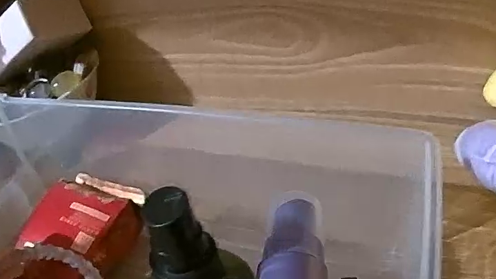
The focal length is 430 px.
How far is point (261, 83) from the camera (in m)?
0.31
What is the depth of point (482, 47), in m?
0.25
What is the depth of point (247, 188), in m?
0.21
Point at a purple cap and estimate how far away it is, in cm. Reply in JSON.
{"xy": [290, 269], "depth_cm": 11.6}
